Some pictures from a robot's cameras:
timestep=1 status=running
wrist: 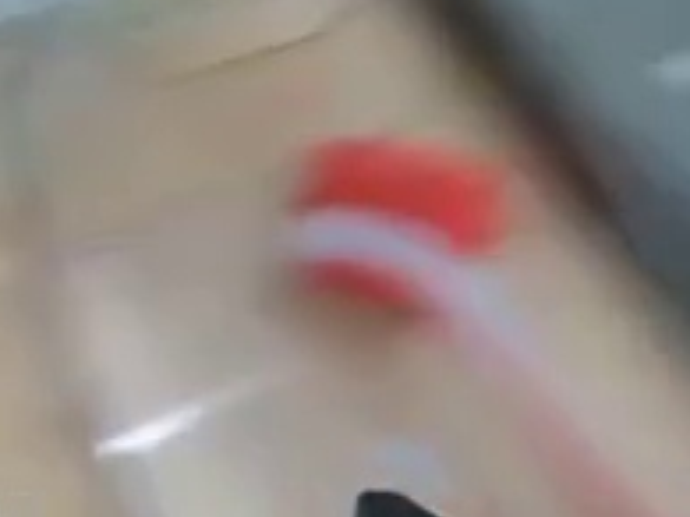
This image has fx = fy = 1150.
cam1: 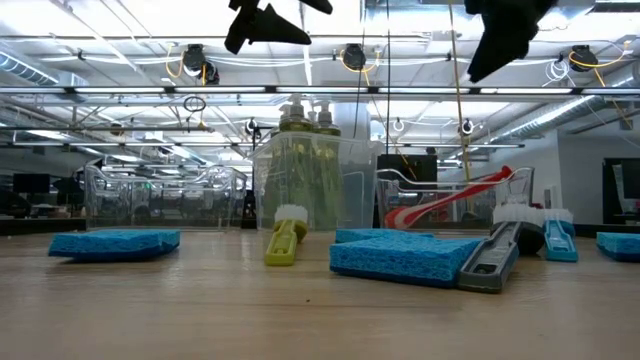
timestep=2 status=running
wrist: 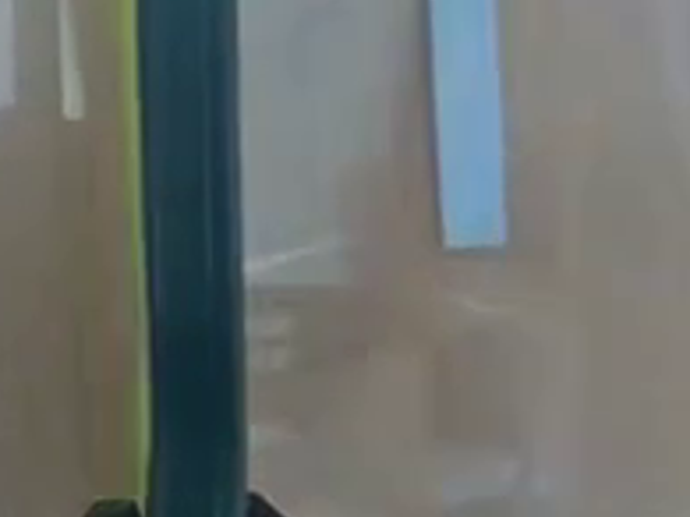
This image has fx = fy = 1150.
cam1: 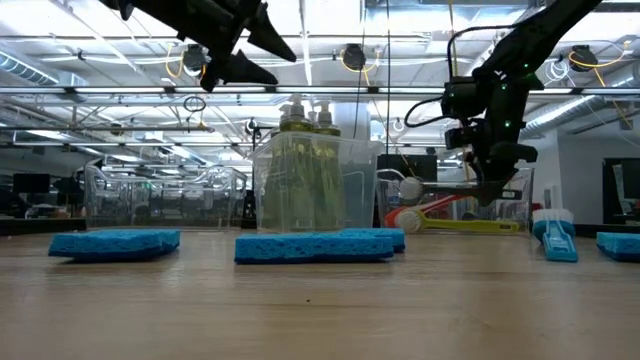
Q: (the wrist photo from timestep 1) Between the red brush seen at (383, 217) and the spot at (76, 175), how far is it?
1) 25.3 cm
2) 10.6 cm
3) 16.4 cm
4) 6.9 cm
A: 2
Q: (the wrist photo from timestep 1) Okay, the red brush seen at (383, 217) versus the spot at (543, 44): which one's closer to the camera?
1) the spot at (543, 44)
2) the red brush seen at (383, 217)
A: 2
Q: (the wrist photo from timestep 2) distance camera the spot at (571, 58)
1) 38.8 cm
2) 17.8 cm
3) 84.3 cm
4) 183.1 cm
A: 2
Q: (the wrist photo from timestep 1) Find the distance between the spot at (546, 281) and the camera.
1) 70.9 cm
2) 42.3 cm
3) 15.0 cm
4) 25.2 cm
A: 2
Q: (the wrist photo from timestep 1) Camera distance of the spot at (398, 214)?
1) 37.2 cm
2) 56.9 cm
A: 1
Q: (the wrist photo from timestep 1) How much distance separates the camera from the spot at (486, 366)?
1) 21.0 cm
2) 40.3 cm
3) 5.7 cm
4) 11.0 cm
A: 2
